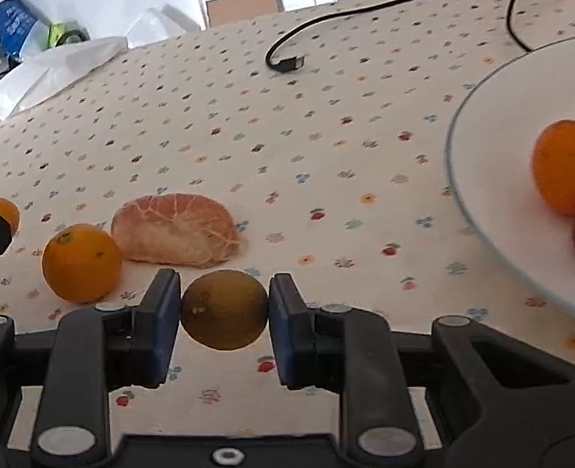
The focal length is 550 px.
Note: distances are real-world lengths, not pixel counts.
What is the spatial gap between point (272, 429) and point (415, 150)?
0.552ft

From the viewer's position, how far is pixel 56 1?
1.782 m

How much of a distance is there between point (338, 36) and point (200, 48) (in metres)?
0.149

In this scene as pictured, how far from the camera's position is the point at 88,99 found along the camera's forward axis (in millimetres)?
483

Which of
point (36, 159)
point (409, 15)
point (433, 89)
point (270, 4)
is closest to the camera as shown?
point (433, 89)

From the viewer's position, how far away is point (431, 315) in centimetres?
20.0

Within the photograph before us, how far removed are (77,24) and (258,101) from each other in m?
1.782

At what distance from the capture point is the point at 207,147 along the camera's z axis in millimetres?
345

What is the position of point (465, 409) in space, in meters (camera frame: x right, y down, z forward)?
(0.026, 0.026, 0.074)

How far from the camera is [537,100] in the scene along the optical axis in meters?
0.243

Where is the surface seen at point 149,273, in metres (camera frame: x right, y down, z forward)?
(-0.067, 0.020, 0.261)

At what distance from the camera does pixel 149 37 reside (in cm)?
160.6

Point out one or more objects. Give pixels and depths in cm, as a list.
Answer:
- white plate (492, 102): 23.7 cm
- peeled orange (177, 228): 26.0 cm
- round brown-green fruit (225, 309): 12.9 cm
- bigger orange (82, 261): 23.9 cm

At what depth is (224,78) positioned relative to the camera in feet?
1.409

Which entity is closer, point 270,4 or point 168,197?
point 168,197

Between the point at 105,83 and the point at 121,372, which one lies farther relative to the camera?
the point at 105,83

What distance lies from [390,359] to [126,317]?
0.170ft

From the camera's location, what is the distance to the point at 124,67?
0.525 m
